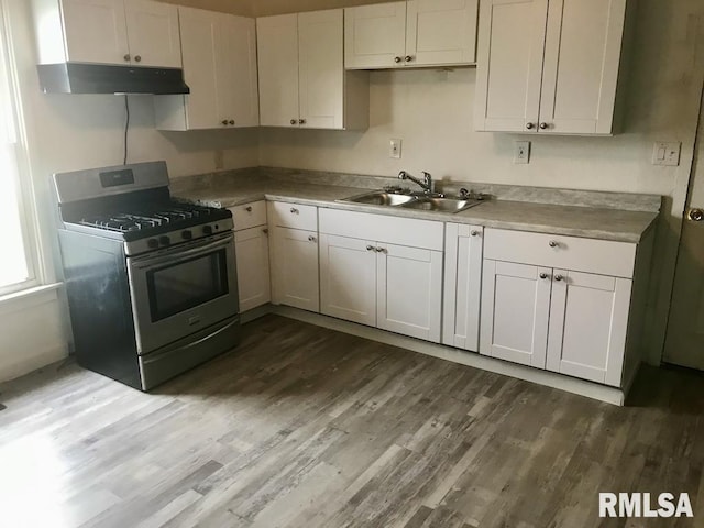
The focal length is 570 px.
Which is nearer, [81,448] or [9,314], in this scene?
[81,448]

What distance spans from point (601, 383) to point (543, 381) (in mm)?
306

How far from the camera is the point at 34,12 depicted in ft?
9.87

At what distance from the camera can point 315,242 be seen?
3.71m

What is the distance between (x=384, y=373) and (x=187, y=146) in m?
2.11

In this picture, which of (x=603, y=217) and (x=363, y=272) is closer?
(x=603, y=217)

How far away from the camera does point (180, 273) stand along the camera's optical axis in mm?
3156

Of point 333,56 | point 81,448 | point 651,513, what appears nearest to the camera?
point 651,513

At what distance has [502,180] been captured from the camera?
353 centimetres

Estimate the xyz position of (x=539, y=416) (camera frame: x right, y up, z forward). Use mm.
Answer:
(916, -744, 2801)

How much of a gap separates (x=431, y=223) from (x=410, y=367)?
84 cm

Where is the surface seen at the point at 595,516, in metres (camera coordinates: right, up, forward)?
(0.90, -0.94, 2.13)

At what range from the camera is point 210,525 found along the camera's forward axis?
6.88 ft

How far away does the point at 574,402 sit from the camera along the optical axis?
9.61 ft

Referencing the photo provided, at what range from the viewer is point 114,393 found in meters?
3.07

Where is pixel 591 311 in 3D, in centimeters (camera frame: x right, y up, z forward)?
(117, -23, 281)

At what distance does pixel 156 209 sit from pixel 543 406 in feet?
8.09

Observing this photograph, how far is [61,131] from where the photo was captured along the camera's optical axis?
3271 mm

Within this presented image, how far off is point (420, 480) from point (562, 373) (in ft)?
3.54

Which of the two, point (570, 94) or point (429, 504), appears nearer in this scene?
point (429, 504)

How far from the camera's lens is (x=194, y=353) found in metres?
3.28

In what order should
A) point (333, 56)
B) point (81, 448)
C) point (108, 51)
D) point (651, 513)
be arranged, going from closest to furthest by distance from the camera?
point (651, 513) < point (81, 448) < point (108, 51) < point (333, 56)

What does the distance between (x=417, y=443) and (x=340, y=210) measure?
5.01 ft
